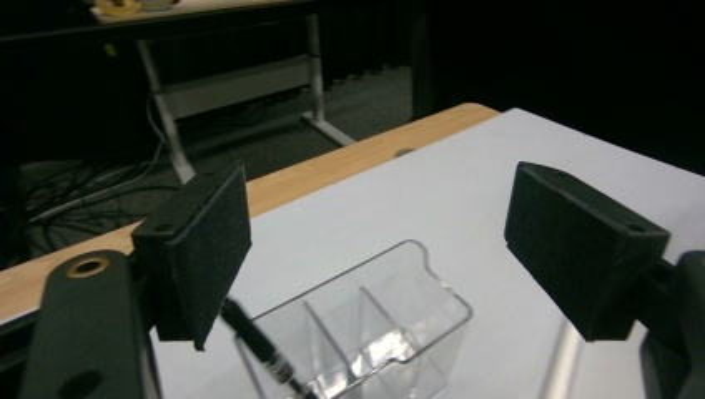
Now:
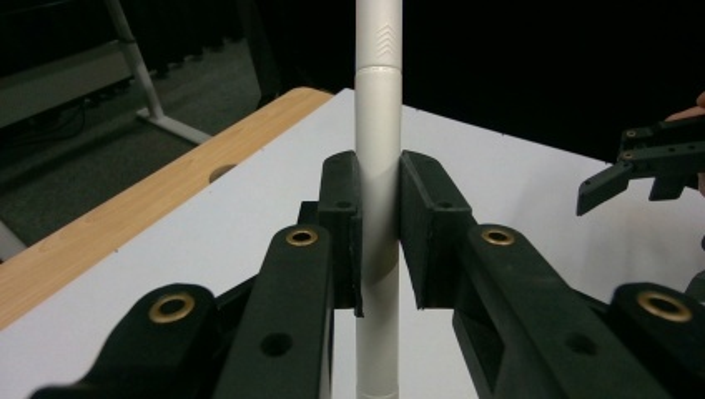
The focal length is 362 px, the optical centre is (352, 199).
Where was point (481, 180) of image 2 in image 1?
[645, 200]
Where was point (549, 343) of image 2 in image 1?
on the gripper
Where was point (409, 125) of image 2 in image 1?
[576, 145]
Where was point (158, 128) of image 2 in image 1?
[316, 130]
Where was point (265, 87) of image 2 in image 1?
[417, 108]
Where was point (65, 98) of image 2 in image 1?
[259, 94]
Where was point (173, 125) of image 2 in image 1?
[329, 129]
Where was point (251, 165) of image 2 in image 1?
[431, 150]
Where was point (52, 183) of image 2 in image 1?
[233, 157]
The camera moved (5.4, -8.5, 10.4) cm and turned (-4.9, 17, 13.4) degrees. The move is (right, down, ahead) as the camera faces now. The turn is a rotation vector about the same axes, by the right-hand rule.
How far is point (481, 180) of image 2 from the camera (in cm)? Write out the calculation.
Same point in image 1: (645, 200)
Lens distortion: small
Without the rotation = (645, 200) rotated by (4.9, -17, -13.4) degrees = (491, 125)
Shift in y = 125 - 180 = -55 px
Pixels from centre = 125 - 199 = -74 px
Depth = (focal length · move down - pixels from centre · move ahead) / shift = (362 · (-8.5) - (-74) · 10.4) / (-55) = (-3077 - (-769.6)) / (-55) = -2307.4 / (-55) = 42.0 cm
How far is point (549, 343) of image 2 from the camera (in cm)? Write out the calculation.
Same point in image 1: it moves with the camera, so can't triangulate
Depth ≈ 4.8 cm
